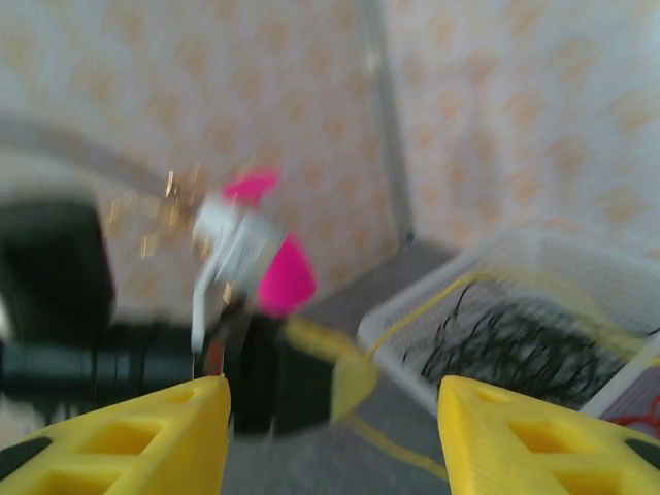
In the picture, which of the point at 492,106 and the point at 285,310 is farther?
the point at 492,106

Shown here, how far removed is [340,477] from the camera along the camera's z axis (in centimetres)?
46.5

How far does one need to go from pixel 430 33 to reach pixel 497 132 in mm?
200

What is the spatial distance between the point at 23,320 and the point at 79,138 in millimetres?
466

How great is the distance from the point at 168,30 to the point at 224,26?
8.4cm

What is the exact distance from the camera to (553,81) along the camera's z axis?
1.751ft

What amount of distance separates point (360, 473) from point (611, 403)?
271mm

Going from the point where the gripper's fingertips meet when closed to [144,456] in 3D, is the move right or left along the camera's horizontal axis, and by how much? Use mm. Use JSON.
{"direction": "left", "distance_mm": 28}

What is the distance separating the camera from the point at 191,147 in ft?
2.114

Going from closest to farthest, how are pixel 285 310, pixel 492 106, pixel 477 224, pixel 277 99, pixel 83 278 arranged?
pixel 83 278 < pixel 285 310 < pixel 492 106 < pixel 277 99 < pixel 477 224

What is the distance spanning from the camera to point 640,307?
0.520 metres

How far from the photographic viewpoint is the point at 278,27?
2.173ft

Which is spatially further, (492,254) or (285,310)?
(492,254)

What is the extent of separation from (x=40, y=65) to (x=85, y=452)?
24.57 inches

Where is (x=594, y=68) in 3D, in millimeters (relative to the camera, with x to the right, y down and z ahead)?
(317, -214, 486)

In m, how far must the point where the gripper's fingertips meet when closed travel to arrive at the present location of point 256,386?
0.142

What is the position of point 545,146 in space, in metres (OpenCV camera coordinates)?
(0.307, -0.142, 0.583)

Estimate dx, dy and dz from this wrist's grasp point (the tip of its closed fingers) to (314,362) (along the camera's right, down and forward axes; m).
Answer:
(-0.011, 0.029, 0.125)

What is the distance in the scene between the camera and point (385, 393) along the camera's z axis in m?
0.551

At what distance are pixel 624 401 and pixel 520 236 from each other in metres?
0.299

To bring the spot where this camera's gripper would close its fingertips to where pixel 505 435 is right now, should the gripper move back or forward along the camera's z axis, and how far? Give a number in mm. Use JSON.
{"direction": "back", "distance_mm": 28}

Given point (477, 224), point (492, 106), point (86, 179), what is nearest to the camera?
point (86, 179)

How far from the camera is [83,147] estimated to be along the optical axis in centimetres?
56.5

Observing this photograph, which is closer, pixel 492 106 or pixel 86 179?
pixel 86 179

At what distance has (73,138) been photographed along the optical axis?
556 mm

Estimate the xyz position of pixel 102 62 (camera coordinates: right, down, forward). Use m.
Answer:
(-0.318, -0.250, 0.548)

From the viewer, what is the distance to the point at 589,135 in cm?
52.4
